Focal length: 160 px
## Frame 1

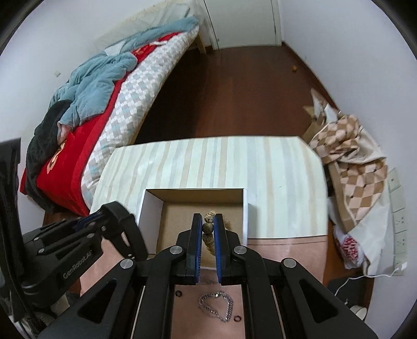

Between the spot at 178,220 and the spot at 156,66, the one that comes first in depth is the spot at 178,220.
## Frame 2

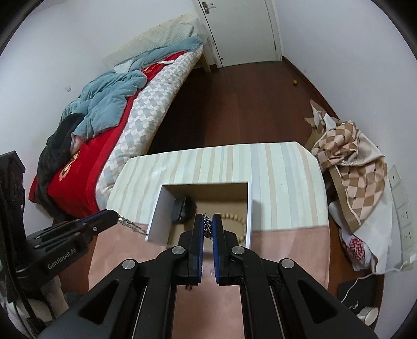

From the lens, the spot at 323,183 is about 28 cm away.
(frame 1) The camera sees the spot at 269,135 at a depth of 86 cm.
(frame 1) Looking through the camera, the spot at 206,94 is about 115 cm away.
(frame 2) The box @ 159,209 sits 30 cm from the camera.
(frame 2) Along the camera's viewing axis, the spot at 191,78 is 188 cm out.
